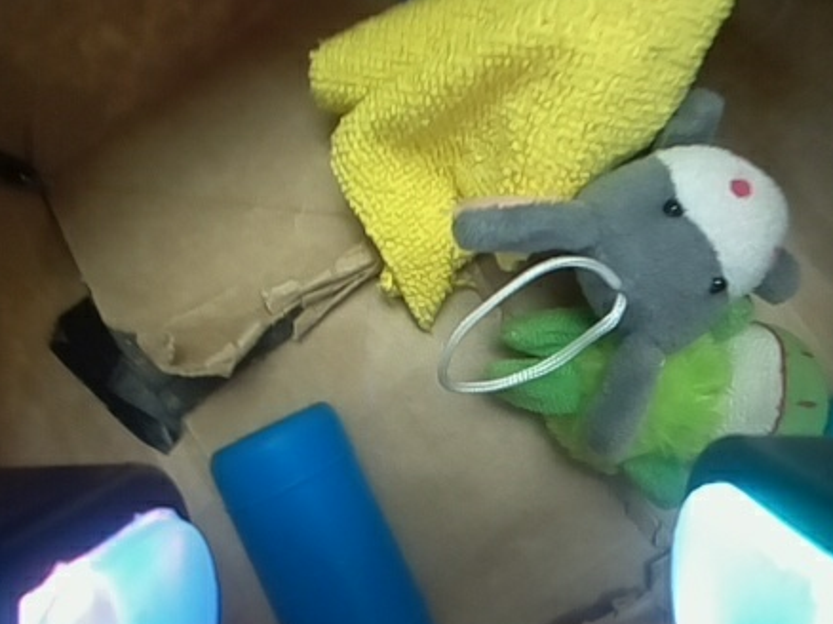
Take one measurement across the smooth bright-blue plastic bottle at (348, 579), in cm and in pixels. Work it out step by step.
True size ≈ 3.2 cm
Edges: (274, 614), (402, 555)
Size in the image = √((402 - 274)² + (614 - 555)²) = 141 px
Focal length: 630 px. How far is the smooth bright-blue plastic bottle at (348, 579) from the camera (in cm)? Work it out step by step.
Distance from the camera = focal length · true size / size in the image = 630 · 3.2 / 141 = 14.3 cm
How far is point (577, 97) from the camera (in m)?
0.113
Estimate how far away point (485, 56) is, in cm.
11.8
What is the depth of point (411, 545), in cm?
16.5
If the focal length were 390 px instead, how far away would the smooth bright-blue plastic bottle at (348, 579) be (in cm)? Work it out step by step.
Distance from the camera = focal length · true size / size in the image = 390 · 3.2 / 141 = 8.9 cm
